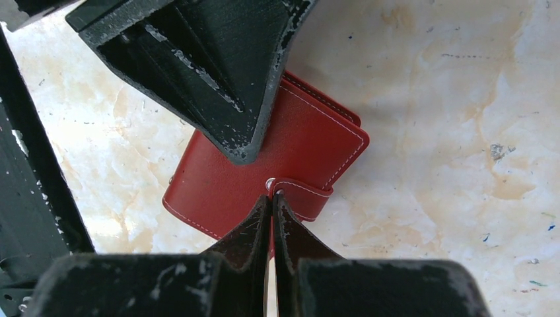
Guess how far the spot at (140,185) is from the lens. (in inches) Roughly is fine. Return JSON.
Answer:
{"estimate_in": 7}
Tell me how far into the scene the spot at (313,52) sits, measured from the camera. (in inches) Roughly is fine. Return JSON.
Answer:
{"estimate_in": 6}
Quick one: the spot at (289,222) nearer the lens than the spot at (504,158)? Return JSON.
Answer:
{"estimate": true}
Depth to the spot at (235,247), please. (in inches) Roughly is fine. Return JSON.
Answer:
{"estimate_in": 3}
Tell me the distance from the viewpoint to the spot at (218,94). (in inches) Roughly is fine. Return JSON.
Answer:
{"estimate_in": 4}
